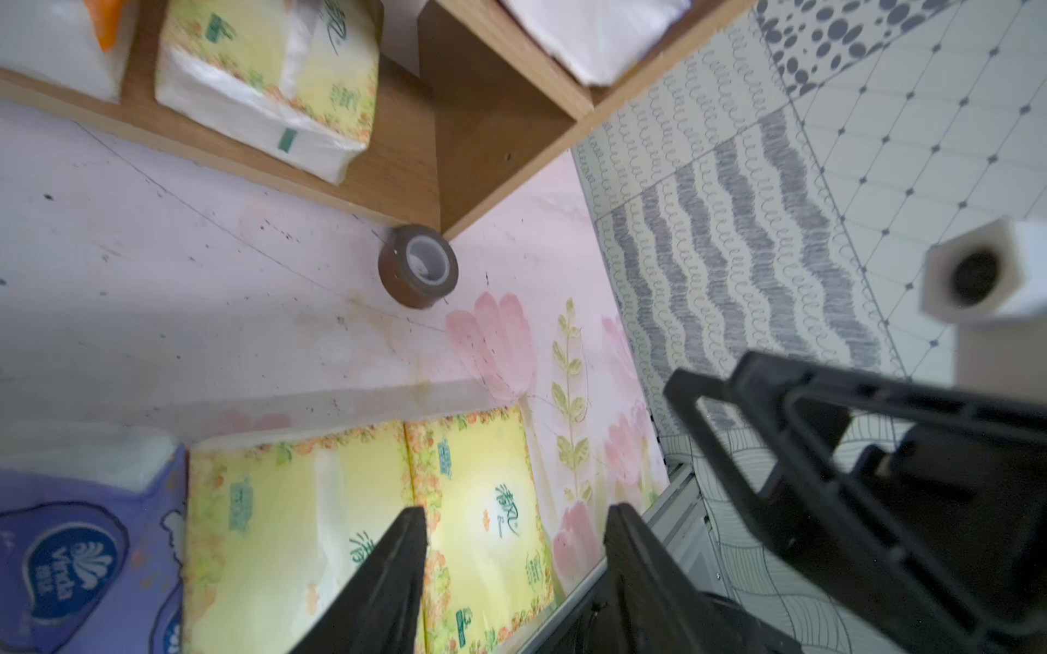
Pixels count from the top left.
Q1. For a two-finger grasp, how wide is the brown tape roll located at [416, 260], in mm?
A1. 59 mm

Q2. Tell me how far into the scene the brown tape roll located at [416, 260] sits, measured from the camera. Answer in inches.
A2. 10.9 in

